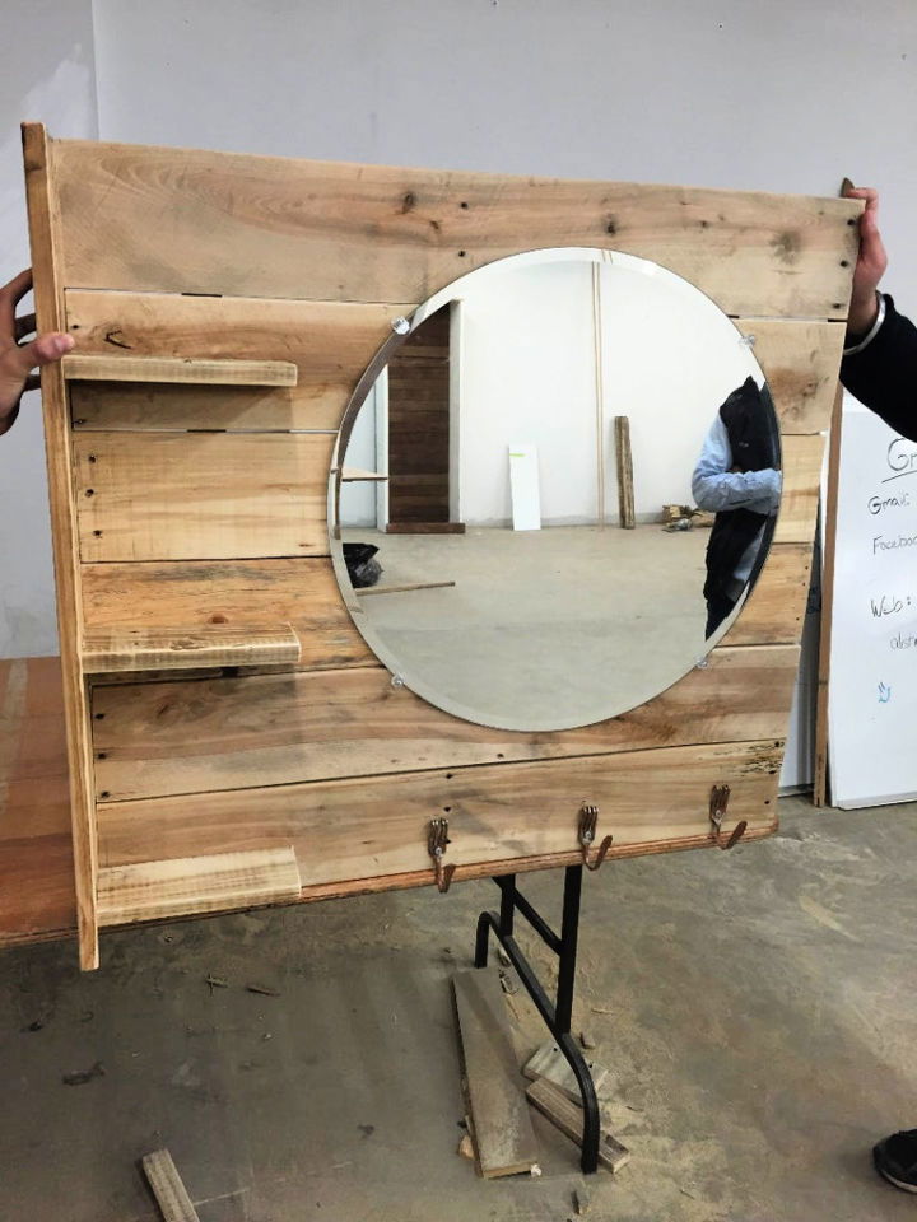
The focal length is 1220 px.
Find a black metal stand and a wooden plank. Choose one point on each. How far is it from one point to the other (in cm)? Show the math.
Black metal stand: pixel (539, 993), depth ≈ 188.8 cm
Wooden plank: pixel (60, 518), depth ≈ 114.7 cm
Offset across the image ≈ 84.5 cm
Depth offset = 188.8 - 114.7 = 74.1 cm
Distance = √(offset across the image² + depth offset²) = √(84.5² + 74.1²) = 112.4 cm
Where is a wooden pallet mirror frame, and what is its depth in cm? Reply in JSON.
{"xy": [259, 539], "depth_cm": 132.1}
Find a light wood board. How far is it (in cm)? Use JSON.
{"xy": [422, 231], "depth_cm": 130.1}
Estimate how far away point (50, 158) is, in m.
1.170
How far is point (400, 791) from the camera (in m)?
1.436
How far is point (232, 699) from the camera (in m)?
1.349
